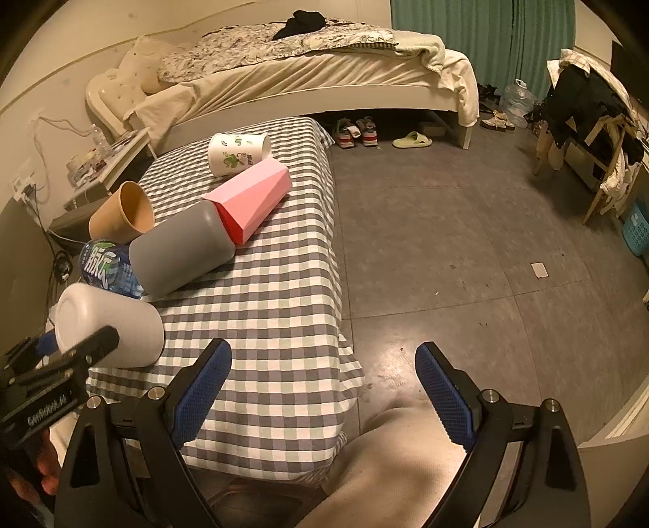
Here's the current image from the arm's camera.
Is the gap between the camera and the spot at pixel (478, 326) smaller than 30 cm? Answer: No.
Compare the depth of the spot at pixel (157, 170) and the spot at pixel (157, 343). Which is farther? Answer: spot at pixel (157, 170)
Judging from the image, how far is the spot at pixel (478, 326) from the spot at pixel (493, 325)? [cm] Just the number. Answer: 6.0
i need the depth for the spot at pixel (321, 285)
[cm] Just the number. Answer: 22.6
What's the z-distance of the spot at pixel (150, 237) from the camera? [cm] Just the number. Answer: 20.0
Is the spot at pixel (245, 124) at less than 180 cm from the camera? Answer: Yes.
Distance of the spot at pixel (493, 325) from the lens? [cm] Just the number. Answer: 66.1
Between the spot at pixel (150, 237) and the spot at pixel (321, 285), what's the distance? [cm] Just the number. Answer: 17.5
